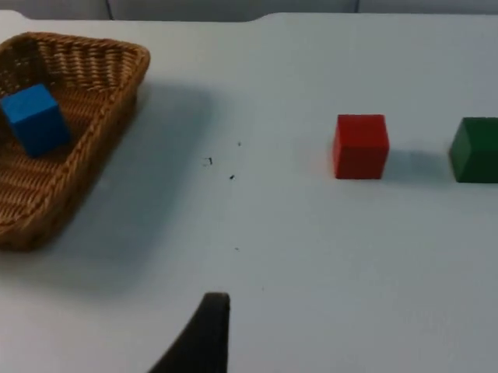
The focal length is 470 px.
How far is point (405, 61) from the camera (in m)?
0.652
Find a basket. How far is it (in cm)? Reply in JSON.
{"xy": [92, 75], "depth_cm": 61.0}
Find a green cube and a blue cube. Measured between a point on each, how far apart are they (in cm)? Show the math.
Green cube: pixel (475, 147), depth ≈ 47.4 cm
Blue cube: pixel (32, 112), depth ≈ 50.6 cm
Difference in the image plane ≈ 45.4 cm
Depth difference = 50.6 - 47.4 = 3.2 cm
Straight-line distance = sqrt(difference in the image plane^2 + depth difference^2) = sqrt(45.4^2 + 3.2^2) = 45.5 cm
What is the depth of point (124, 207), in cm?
50.2
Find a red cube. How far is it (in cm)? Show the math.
Pixel: (360, 149)
Opposite edges: (361, 115), (361, 179)
Size in pixels = 179 - 115 = 64 px
Real size ≈ 6.8 cm
Distance from the camera = focal length * real size / size in pixels = 470 * 6.8 / 64 = 49.9 cm
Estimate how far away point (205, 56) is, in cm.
67.7
